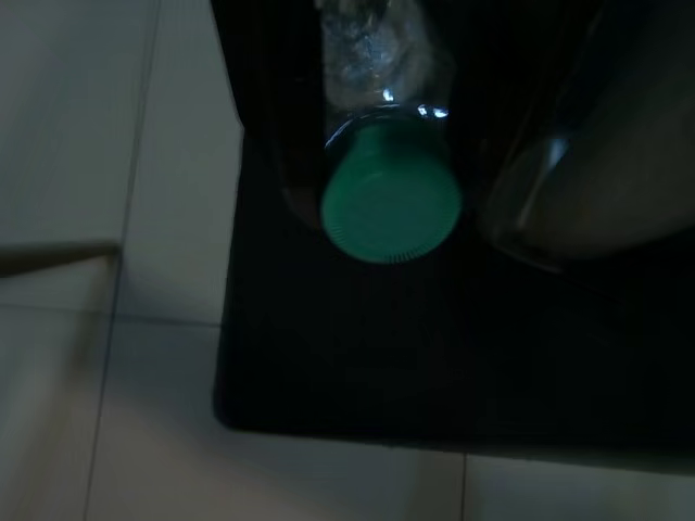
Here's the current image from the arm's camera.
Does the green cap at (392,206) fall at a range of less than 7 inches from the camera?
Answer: Yes
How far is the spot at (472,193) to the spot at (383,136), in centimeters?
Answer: 2.1
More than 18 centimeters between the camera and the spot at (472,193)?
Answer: No
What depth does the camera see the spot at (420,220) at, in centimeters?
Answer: 8.6
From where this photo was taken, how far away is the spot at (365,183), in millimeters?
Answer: 80
